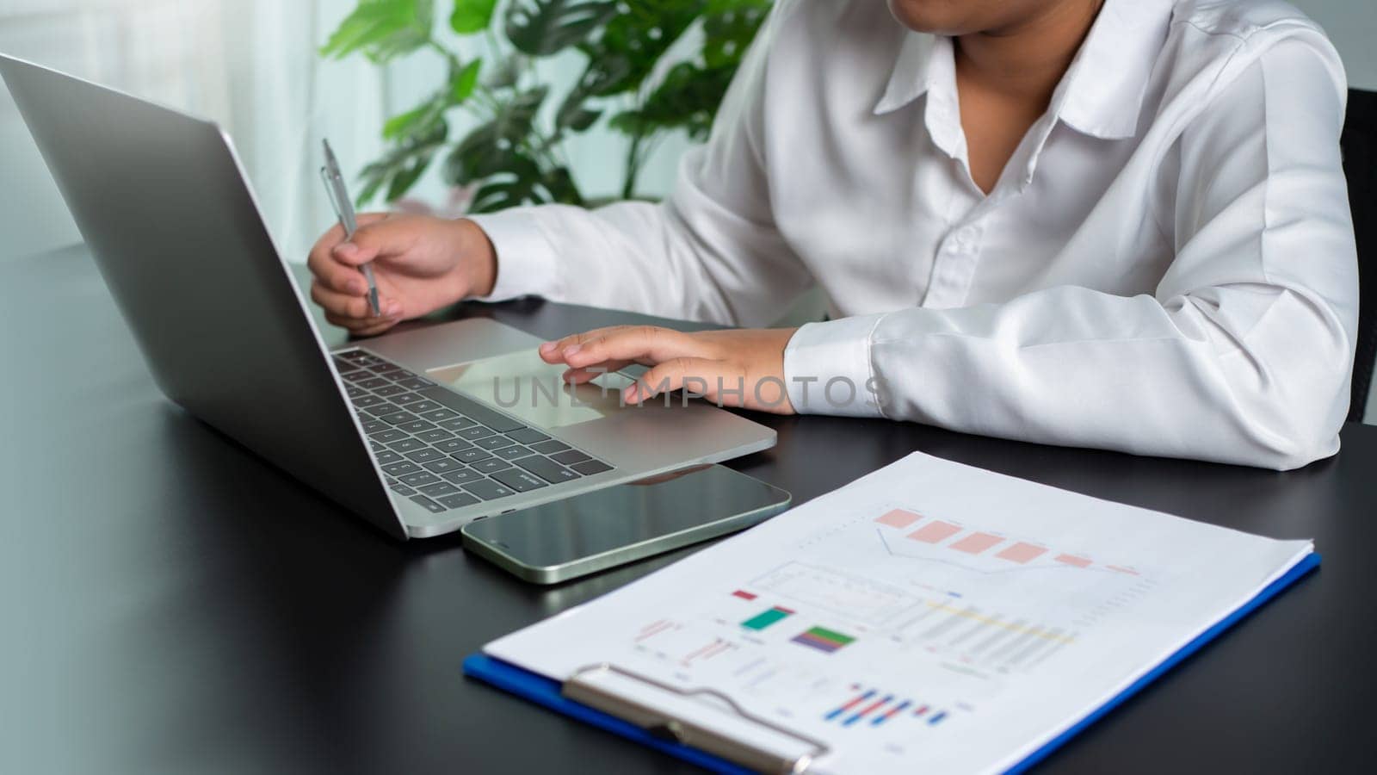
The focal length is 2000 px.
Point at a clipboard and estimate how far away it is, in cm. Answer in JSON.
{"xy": [740, 753], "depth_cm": 71.2}
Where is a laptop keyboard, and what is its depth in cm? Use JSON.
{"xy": [451, 439], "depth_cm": 100.4}
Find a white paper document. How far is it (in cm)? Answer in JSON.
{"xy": [919, 619], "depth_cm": 78.9}
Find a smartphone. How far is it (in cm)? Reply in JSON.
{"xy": [621, 523], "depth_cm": 88.9}
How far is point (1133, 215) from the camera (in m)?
1.236
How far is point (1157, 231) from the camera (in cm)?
125.4
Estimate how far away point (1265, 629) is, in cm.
81.9
